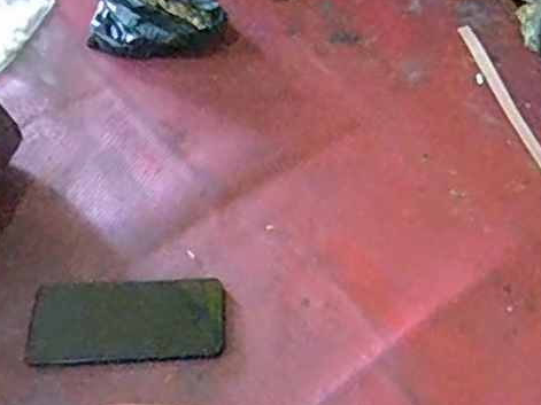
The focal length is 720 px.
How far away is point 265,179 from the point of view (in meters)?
0.763

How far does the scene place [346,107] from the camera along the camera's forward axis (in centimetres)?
84.9

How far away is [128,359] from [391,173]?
0.337m

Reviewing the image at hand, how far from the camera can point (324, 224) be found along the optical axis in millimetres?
730

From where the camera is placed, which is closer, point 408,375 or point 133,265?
point 408,375

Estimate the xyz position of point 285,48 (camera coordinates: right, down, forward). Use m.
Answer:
(0.020, -0.198, 0.922)

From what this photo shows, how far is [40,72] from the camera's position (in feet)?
2.926

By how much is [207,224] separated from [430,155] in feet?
0.863

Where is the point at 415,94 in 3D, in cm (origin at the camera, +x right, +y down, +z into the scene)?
(17.8, -13.2, 87.2)

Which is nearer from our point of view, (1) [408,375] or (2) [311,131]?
(1) [408,375]

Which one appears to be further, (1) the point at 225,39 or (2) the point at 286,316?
(1) the point at 225,39

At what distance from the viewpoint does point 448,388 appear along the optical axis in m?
0.616

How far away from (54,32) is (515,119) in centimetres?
58.8

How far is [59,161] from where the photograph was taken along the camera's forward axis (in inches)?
31.23

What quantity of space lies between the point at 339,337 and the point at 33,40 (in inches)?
22.08

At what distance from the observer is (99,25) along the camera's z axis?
91.3 cm

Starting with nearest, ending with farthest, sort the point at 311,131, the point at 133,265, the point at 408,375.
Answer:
the point at 408,375 → the point at 133,265 → the point at 311,131

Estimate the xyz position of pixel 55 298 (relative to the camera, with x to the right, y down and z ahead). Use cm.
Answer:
(-19.6, 8.8, 67.5)

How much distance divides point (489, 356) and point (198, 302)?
0.265m

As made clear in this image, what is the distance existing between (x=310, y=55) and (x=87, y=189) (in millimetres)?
334

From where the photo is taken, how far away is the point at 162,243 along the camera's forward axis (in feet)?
2.343

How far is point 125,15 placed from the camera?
87.7cm

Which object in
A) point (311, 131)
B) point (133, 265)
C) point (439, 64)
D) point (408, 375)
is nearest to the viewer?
point (408, 375)
